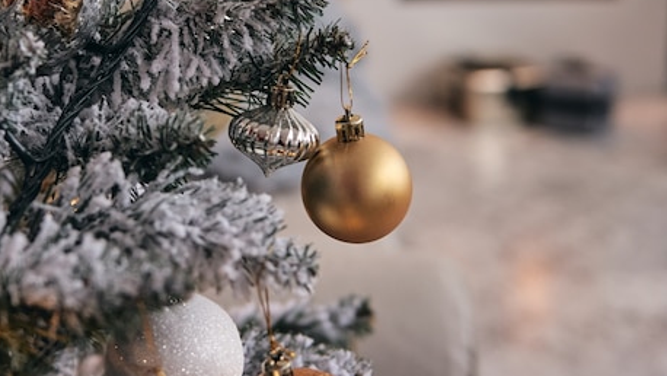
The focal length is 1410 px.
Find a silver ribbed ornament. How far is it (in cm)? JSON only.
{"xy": [274, 133], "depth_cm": 74.8}
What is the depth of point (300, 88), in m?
0.775
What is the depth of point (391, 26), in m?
4.283
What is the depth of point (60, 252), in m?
0.637
